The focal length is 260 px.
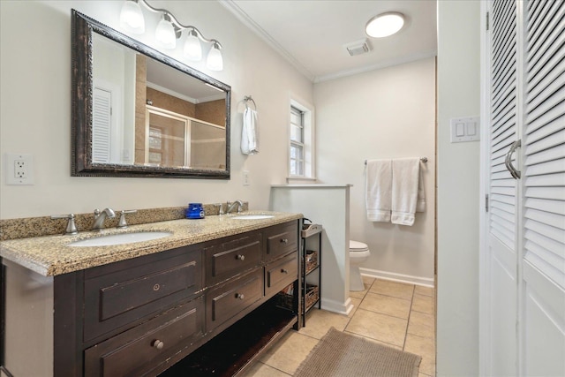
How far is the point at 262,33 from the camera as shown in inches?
96.8

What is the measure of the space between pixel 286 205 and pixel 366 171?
116cm

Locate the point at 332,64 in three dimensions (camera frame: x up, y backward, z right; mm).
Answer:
(1462, -3096, 590)

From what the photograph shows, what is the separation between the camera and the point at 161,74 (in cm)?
158

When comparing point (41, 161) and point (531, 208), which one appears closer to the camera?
point (531, 208)

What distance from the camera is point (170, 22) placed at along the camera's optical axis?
1555 millimetres

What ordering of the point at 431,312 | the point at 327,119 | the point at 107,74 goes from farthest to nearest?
the point at 327,119 > the point at 431,312 > the point at 107,74

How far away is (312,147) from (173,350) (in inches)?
111

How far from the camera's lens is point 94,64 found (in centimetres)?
125

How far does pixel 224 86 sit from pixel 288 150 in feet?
3.50

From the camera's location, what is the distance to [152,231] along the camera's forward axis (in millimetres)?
1316

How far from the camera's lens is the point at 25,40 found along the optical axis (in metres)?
1.06

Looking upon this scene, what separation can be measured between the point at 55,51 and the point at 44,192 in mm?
612

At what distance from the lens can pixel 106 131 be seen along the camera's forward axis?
1300mm

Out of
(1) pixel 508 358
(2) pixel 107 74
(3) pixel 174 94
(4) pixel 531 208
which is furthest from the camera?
(3) pixel 174 94

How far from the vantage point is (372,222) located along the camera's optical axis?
10.1ft

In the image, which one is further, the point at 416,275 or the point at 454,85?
the point at 416,275

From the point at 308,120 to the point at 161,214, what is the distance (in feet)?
7.87

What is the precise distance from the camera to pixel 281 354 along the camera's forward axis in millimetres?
1659

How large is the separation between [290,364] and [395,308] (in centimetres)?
119

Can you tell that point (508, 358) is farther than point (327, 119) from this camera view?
No

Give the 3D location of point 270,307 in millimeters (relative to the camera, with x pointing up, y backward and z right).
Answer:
(-923, -2027, -92)

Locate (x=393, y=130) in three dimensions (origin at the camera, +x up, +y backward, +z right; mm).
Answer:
(664, -2980, 1262)
